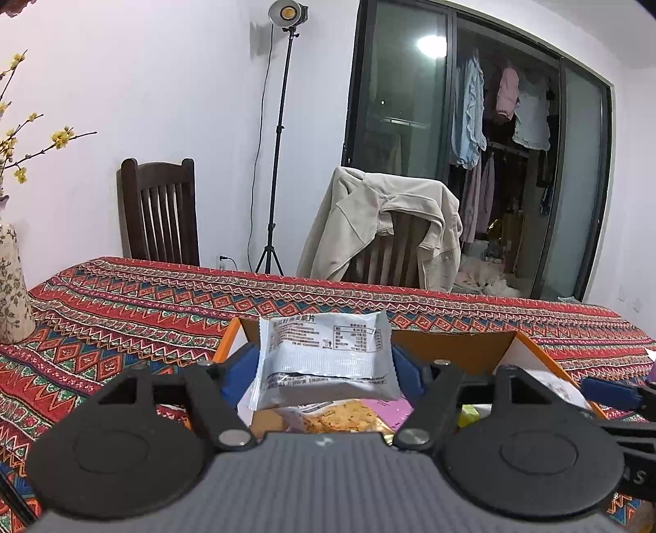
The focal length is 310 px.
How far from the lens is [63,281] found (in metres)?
0.420

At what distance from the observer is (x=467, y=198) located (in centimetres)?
284.2

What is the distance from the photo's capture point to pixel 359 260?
115.6cm

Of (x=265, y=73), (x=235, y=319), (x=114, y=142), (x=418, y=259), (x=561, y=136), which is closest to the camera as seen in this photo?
(x=235, y=319)

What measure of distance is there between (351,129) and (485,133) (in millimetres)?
1666

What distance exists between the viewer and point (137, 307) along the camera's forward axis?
15.88 inches

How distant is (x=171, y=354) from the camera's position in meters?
0.318

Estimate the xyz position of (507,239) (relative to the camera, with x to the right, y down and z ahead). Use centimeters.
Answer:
(231.1, -43.4, 338.7)

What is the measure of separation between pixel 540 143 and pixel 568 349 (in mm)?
2870

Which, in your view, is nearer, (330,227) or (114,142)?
(114,142)

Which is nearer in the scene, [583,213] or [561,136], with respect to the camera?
[561,136]

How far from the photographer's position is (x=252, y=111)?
141.8cm

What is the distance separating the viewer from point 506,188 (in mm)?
3114

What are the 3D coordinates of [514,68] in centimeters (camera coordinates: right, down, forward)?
(169.0, -183.0, 188.4)

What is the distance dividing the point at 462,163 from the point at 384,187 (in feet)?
5.339

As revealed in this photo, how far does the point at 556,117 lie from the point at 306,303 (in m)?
3.137

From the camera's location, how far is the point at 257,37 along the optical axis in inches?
52.10

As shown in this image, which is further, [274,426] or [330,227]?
[330,227]

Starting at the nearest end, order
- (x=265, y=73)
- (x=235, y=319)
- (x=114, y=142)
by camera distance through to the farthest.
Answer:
(x=235, y=319) → (x=114, y=142) → (x=265, y=73)

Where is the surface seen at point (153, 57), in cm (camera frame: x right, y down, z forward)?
(-48.8, -61.3, 60.2)

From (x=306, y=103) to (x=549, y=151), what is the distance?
2.568m

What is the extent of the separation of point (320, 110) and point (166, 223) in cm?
117.9

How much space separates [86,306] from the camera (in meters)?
0.372
